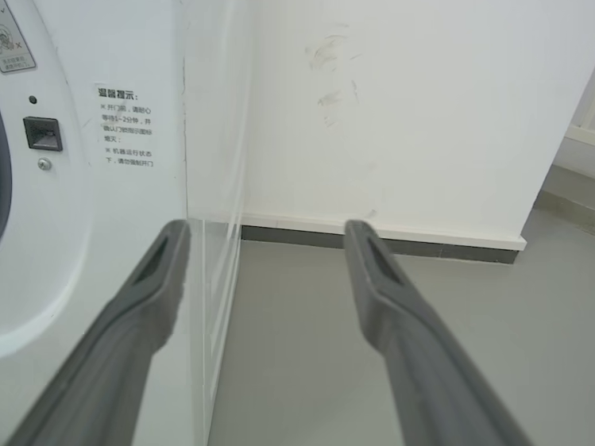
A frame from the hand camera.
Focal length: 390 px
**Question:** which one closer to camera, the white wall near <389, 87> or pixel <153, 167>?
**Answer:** pixel <153, 167>

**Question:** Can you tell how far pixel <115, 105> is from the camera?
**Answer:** 8.5 inches

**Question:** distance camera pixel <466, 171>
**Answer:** 36.2 inches

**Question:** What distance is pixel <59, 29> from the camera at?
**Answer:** 7.6 inches

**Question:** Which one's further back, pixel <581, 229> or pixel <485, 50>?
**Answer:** pixel <581, 229>

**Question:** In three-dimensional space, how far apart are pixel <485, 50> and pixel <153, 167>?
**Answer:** 30.6 inches

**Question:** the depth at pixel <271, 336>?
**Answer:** 29.7 inches

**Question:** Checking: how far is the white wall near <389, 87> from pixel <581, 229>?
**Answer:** 32.7 inches

